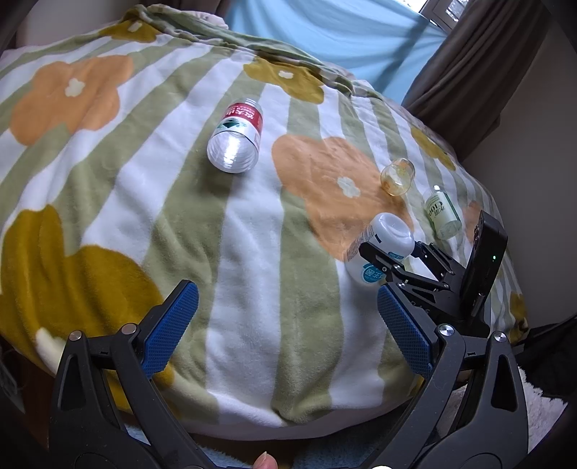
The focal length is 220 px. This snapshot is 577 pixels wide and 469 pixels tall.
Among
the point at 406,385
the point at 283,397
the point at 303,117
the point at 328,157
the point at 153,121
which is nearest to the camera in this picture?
the point at 283,397

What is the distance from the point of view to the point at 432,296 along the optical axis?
170 mm

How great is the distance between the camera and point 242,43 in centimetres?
55.0

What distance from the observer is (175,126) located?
0.291m

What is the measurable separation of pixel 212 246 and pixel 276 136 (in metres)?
0.240

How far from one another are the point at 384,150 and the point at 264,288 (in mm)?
477

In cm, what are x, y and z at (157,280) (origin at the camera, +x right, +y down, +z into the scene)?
(-11.8, 5.3, 16.9)

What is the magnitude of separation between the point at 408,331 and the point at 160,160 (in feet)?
0.992

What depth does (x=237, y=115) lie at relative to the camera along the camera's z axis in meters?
0.263

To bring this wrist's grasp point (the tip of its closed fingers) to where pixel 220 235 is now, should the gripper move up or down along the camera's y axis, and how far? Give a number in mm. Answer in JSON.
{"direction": "up", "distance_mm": 21}

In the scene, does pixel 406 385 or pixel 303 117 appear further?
pixel 303 117

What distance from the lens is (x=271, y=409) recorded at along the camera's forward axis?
16.6 cm

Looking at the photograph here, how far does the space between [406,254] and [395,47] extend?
4.131ft

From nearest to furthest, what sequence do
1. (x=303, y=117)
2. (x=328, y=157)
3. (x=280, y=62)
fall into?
(x=328, y=157) → (x=303, y=117) → (x=280, y=62)

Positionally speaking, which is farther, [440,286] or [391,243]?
[391,243]

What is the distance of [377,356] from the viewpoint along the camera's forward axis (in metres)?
0.216

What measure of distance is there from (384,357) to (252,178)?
28.7cm

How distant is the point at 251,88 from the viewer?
436 mm

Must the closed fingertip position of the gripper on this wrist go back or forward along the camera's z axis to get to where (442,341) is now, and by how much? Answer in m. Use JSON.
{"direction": "back", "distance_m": 0.072}

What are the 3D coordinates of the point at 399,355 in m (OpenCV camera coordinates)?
(0.143, 0.173, 0.223)

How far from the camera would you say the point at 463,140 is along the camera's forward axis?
41.11 inches

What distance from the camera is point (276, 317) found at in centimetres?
19.9

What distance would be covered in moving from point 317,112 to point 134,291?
50.8 centimetres

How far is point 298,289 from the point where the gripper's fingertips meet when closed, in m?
0.103

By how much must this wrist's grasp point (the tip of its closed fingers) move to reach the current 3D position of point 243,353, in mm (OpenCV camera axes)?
(-41, 84, 42)

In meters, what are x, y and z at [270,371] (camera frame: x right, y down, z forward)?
(-0.018, 0.140, 0.174)

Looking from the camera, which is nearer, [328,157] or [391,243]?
[391,243]
